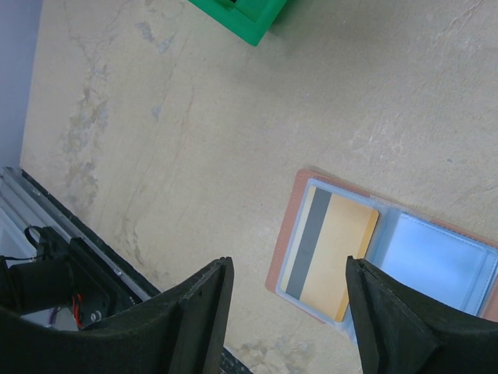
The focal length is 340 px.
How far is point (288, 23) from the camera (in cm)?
27.3
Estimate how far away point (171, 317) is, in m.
0.08
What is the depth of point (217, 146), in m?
0.32
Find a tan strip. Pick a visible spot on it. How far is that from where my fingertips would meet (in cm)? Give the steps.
Where the fingertips would meet: at (290, 250), depth ≈ 14.8 cm
Tan strip: at (347, 221), depth ≈ 23.4 cm
Ahead = object depth - fingertip depth = 23.4 - 14.8 = 8.6 cm
Right of the fingertips ≈ 3.8 cm
Down from the fingertips ≈ -0.5 cm
Total distance = √(ahead² + right² + down²) = √(8.6² + 3.8² + (-0.5)²) = 9.4 cm
